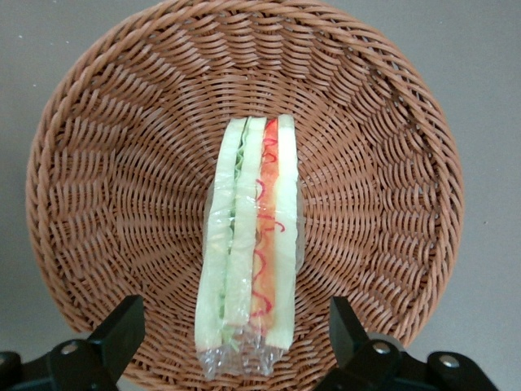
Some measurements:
**Question:** fingertips to the reddish-brown wicker basket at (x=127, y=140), forward component along the approach axis only? Roughly is fine.
**Answer:** ~4 inches

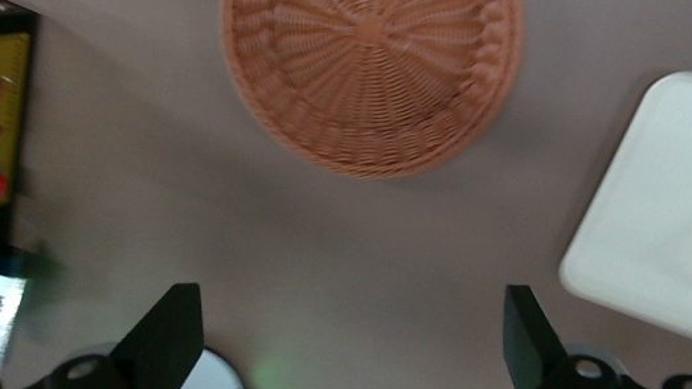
**Question:** fingertips to the reddish-brown wicker basket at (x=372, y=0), forward component along the approach axis only? Roughly is fine.
**Answer:** ~15 inches

